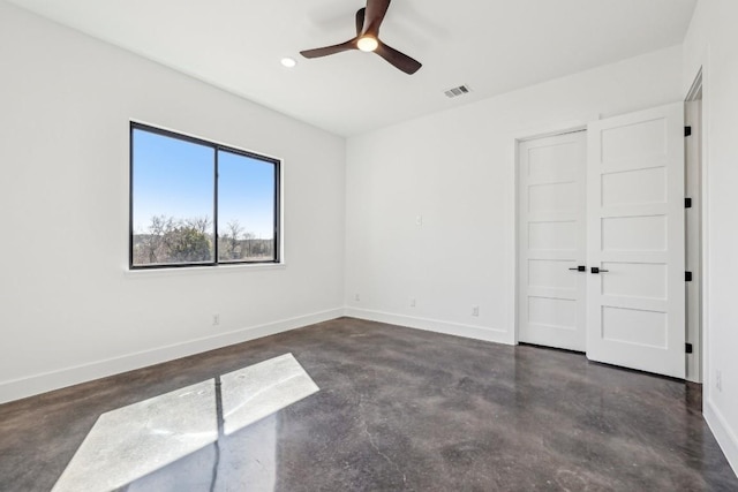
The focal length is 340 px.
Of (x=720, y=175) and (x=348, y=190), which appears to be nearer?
(x=720, y=175)

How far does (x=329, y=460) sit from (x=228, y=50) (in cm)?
341

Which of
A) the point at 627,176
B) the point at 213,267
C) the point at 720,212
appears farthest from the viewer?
the point at 213,267

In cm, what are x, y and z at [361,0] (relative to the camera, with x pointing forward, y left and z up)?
(249, 6, 181)

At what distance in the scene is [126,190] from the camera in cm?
315

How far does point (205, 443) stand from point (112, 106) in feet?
9.76

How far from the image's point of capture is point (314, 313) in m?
5.02

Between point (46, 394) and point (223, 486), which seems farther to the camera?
point (46, 394)

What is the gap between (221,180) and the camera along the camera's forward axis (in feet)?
13.2

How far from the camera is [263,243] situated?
4512 mm

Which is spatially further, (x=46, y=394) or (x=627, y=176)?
(x=627, y=176)

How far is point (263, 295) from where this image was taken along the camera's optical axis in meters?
4.36

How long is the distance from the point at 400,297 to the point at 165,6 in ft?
13.2

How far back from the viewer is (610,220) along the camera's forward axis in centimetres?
323

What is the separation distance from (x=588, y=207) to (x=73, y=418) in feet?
15.0

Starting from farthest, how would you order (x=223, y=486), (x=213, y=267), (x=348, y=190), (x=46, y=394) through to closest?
(x=348, y=190), (x=213, y=267), (x=46, y=394), (x=223, y=486)

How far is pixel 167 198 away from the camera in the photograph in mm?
3537

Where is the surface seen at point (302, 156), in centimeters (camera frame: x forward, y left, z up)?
(489, 96, 130)

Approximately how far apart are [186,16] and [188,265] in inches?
91.6

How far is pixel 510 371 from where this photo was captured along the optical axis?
3121mm

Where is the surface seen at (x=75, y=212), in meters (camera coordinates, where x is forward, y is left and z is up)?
(2.85, 2.48, 0.28)

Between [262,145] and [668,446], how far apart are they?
4.62 meters

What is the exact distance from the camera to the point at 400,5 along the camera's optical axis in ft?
8.37
